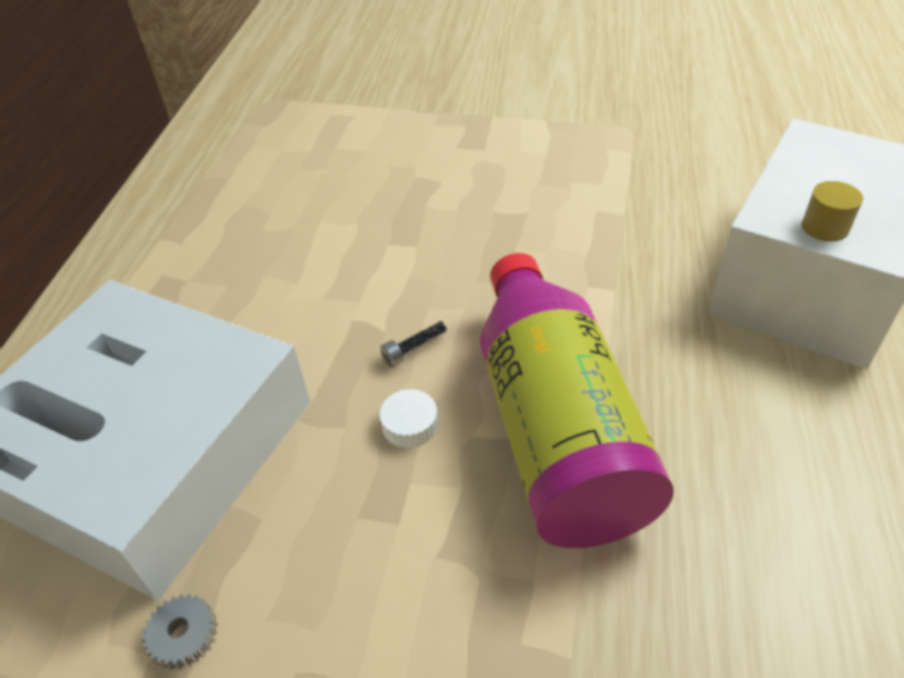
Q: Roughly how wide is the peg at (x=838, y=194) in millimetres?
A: around 25 mm
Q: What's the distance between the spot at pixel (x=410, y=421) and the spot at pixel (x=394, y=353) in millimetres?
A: around 51 mm
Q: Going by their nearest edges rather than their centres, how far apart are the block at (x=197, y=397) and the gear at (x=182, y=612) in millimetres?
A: around 7 mm
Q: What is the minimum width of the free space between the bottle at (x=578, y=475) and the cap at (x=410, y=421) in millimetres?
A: around 33 mm
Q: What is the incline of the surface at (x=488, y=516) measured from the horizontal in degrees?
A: around 0°
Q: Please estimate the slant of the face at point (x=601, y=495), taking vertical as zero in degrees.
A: around 0°
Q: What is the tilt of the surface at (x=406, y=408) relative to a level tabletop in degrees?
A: around 0°
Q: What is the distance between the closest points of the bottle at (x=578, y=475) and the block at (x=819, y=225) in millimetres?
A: around 86 mm
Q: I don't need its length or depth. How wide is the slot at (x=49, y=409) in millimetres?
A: around 18 mm
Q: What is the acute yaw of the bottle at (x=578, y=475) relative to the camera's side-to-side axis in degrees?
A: around 79°
